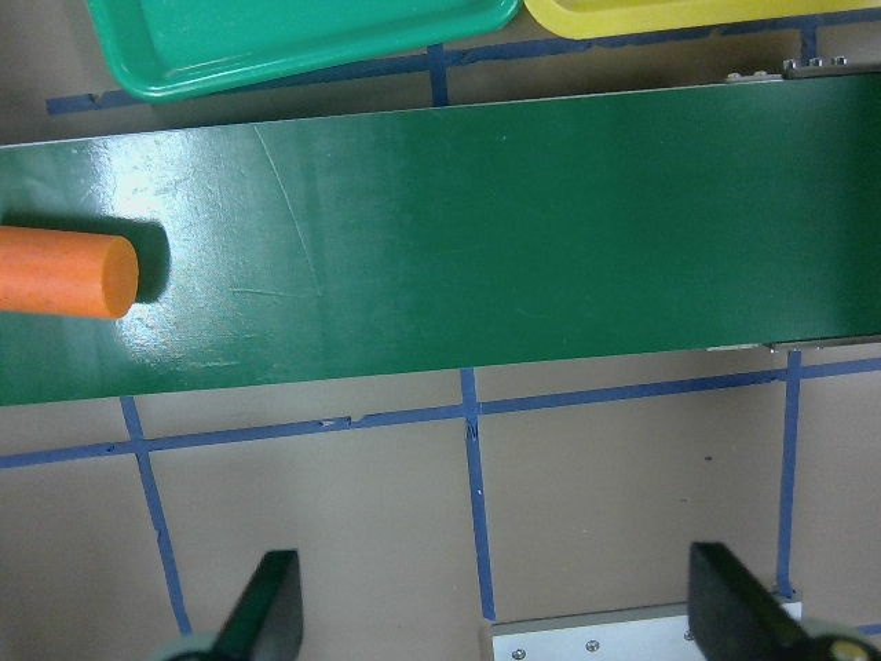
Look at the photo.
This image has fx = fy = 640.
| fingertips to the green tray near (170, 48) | 38 centimetres. |
